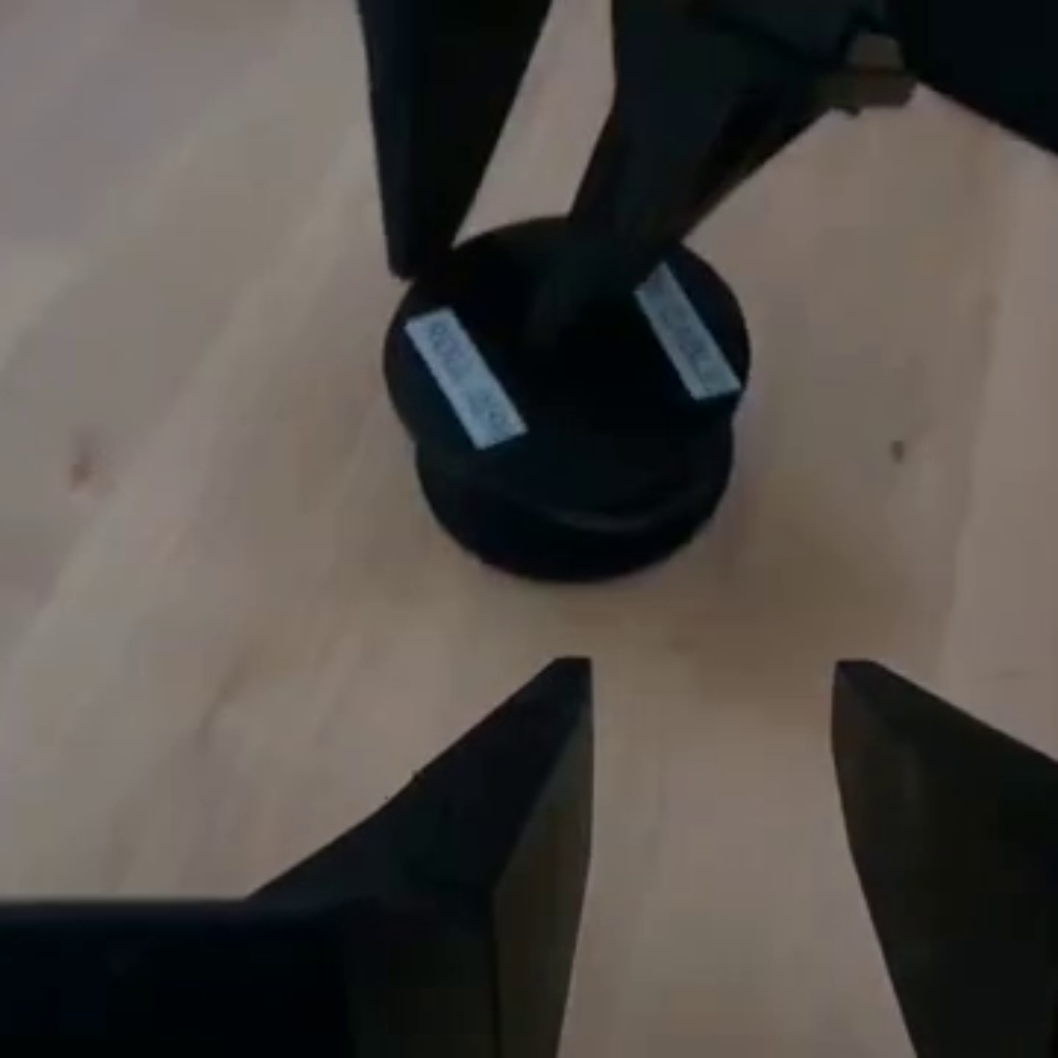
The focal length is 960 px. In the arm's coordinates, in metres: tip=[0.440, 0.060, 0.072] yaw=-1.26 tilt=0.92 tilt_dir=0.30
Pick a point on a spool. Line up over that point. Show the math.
Spool: at (574, 398)
Where the gripper would land: (682, 851)
Error right in the image: about -0.019 m
Error up in the image: about 0.070 m
Image right, in the arm's axes = (cos(yaw), sin(yaw)) = (cos(-1.26), sin(-1.26)) = (0.306, -0.952)
Image up, in the arm's axes = (-sin(yaw), cos(yaw)) = (0.952, 0.306)
Move = error right * image right + error up * image up = -0.019 * (0.306, -0.952) + 0.070 * (0.952, 0.306) = (0.061, 0.040) m
Goal = tip + move = (0.440, 0.060) + (0.061, 0.040) = (0.501, 0.100) m
Length of the move = sqrt(0.061^2 + 0.040^2) = 0.073 m
Lined up to begin with (within 0.02 m)? 0.073 >= 0.02, so no
